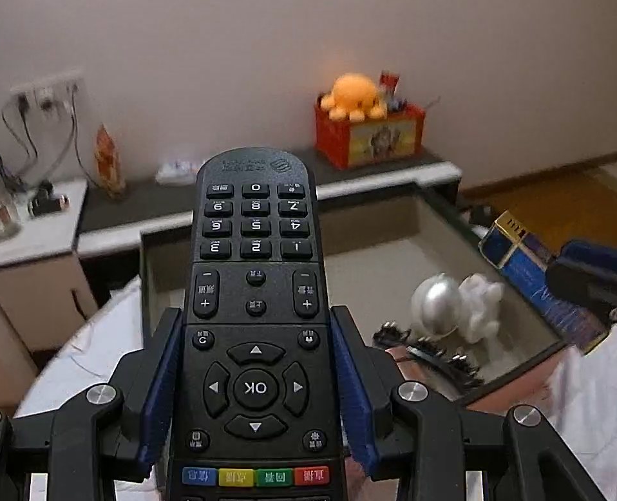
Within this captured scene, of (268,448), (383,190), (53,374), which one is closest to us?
(268,448)

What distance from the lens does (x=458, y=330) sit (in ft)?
0.957

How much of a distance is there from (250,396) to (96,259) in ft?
3.239

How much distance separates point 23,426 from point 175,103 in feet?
4.003

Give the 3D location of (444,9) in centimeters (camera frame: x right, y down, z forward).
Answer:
(55.8, -89.4, 125.8)

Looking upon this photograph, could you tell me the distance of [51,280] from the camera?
88.3 cm

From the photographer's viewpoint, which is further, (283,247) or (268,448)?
(283,247)

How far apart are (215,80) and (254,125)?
0.678 ft

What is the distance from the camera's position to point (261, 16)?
1062 mm

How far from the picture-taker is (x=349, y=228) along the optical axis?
39.4cm

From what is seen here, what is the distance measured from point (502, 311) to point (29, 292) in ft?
3.531

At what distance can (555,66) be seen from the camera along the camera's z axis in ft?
5.310

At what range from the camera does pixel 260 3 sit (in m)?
1.036

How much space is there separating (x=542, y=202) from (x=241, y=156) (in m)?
2.165

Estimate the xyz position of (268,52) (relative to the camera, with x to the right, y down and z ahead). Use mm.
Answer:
(-112, -622, 1139)

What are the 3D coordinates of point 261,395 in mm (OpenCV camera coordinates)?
(-11, 37, 97)

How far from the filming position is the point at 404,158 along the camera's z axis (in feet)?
4.241

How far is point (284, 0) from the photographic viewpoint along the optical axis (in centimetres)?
105.7

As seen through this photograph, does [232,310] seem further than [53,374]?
No

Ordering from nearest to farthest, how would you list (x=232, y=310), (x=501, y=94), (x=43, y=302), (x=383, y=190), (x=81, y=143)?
1. (x=232, y=310)
2. (x=383, y=190)
3. (x=43, y=302)
4. (x=81, y=143)
5. (x=501, y=94)

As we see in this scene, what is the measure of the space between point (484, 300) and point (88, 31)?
1.175m

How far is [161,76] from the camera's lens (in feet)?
3.467

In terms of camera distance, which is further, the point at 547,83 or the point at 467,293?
the point at 547,83
